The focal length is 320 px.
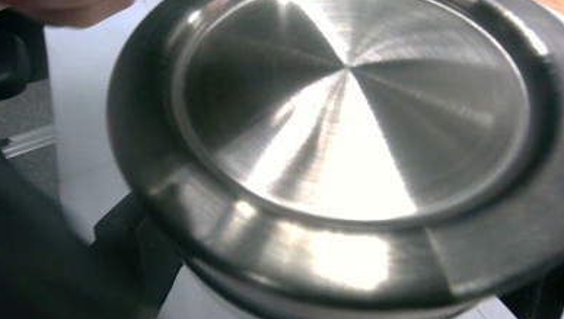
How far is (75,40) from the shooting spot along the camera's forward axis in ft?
1.063

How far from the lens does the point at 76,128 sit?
25.5 cm

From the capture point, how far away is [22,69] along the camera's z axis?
0.870 ft

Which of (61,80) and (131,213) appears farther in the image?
(61,80)

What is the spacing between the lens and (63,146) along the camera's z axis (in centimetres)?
24.5

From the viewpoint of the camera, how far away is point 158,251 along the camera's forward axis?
80 millimetres

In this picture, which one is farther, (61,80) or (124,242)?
(61,80)

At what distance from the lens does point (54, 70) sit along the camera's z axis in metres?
0.297

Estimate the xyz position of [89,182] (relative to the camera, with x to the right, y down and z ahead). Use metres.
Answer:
(-0.135, 0.016, 0.225)

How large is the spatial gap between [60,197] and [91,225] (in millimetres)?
35

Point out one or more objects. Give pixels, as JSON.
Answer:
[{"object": "lid", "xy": [354, 101]}]

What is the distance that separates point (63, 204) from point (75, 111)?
0.090 meters

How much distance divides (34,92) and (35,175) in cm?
43.3

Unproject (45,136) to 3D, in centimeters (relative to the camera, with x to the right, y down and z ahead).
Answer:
(-83.6, -8.3, 114.0)

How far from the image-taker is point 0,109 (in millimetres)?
1222

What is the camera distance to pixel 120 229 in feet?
0.231
